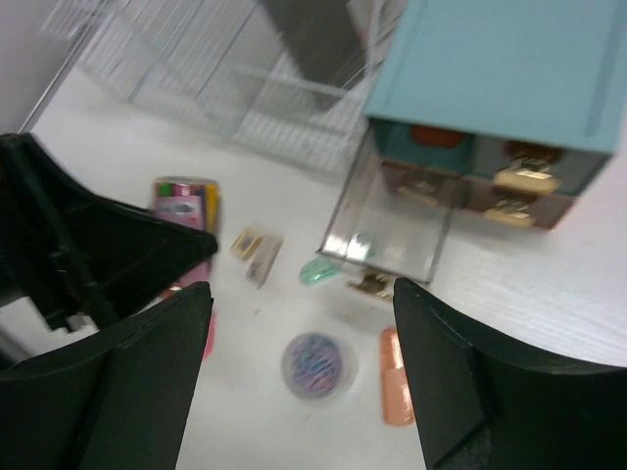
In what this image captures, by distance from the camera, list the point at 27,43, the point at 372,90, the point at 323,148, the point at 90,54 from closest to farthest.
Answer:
the point at 372,90 < the point at 323,148 < the point at 90,54 < the point at 27,43

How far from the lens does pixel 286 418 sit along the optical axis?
0.380 metres

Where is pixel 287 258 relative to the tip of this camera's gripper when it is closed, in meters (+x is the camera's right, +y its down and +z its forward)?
(-0.026, 0.003, 0.285)

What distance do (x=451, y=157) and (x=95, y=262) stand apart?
27.3 centimetres

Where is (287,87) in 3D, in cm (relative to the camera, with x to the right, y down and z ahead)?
(-3.7, -19.9, 51.2)

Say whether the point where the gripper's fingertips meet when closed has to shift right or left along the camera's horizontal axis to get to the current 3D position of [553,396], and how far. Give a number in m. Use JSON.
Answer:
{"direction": "right", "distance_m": 0.036}

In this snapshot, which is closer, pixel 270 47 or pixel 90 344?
pixel 90 344

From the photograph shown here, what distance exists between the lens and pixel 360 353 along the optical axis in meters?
0.378

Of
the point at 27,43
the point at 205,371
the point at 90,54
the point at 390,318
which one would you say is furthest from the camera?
the point at 27,43

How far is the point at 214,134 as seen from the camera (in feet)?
1.725

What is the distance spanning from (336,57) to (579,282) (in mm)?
338

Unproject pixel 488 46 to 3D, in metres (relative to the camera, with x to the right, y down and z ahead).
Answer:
(0.125, -0.138, 0.277)

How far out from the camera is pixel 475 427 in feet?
0.241

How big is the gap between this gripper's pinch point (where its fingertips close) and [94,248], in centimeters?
11.9

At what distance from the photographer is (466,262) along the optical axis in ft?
1.230

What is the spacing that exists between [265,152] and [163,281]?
0.298 m

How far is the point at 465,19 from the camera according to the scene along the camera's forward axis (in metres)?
0.289

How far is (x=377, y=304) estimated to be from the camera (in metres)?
0.388

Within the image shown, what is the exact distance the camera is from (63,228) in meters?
0.175

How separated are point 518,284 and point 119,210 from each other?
0.334 metres

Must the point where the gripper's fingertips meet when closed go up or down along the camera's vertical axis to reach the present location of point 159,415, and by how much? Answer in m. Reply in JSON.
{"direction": "down", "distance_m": 0.027}

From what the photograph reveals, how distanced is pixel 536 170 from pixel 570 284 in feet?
0.454

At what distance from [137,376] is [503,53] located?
0.300m

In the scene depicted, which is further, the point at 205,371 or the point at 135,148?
the point at 135,148

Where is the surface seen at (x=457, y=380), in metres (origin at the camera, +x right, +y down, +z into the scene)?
(0.031, 0.031, 0.083)

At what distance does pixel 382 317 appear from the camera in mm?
382

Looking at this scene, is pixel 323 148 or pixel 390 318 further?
pixel 323 148
